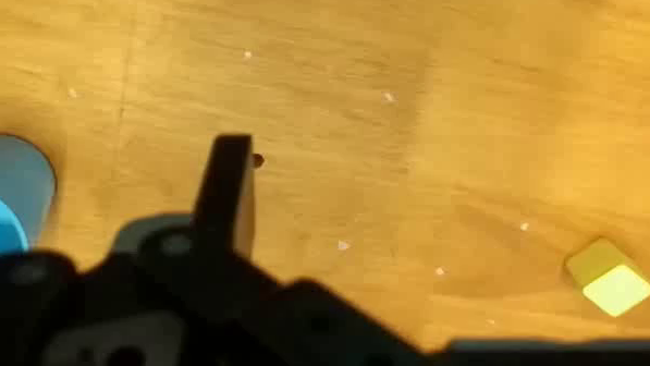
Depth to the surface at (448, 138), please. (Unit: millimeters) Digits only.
453
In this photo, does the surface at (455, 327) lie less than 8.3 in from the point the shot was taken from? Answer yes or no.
no
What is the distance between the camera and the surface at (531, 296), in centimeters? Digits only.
49.9
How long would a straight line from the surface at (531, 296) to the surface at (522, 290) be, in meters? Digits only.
0.008
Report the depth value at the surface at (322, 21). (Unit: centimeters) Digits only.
42.4
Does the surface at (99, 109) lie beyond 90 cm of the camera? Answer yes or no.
no
